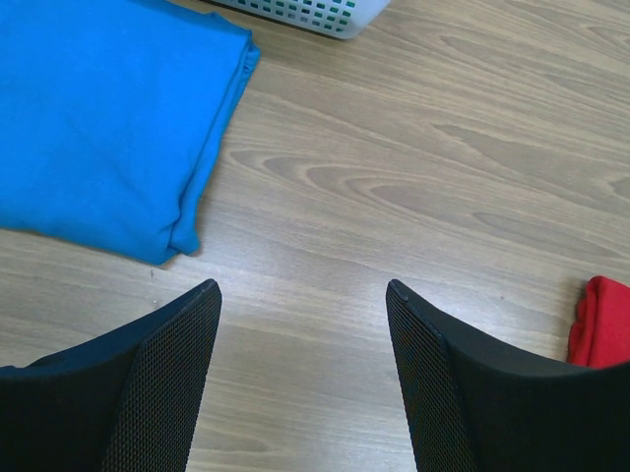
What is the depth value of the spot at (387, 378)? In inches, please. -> Somewhere near 11.9 inches.
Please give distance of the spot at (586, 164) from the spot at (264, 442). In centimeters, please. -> Roughly 38.7 centimeters.
